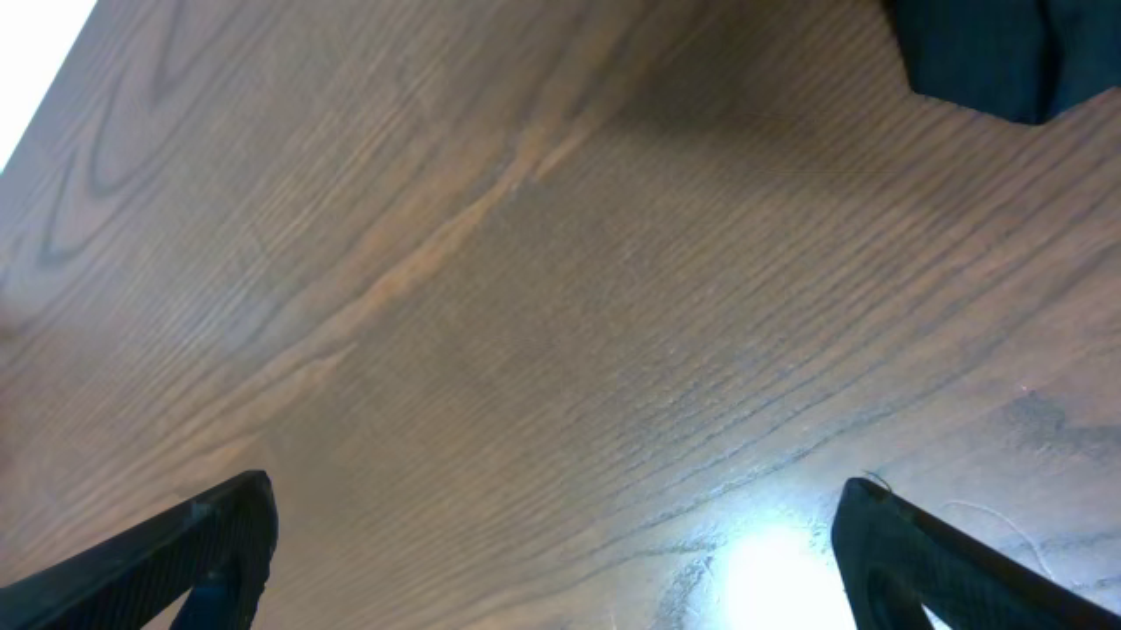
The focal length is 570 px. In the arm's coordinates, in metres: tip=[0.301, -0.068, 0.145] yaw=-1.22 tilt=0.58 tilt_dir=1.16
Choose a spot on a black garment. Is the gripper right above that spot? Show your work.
Black garment: at (990, 49)
Spot straight below the gripper: (719, 384)
Error right in the picture ≈ 0.087 m
Error up in the picture ≈ 0.119 m
Picture right, in the arm's axes = (cos(yaw), sin(yaw)) = (cos(-1.22), sin(-1.22)) = (0.344, -0.939)
Picture up, in the arm's axes = (-sin(yaw), cos(yaw)) = (0.939, 0.344)
Move = error right * picture right + error up * picture up = 0.087 * (0.344, -0.939) + 0.119 * (0.939, 0.344) = (0.142, -0.041) m
Target = tip + move = (0.301, -0.068) + (0.142, -0.041) = (0.443, -0.109) m
Distance to move = sqrt(0.142^2 + (-0.041)^2) = 0.148 m
Lined up (within 0.02 m)? 0.148 >= 0.02, so no
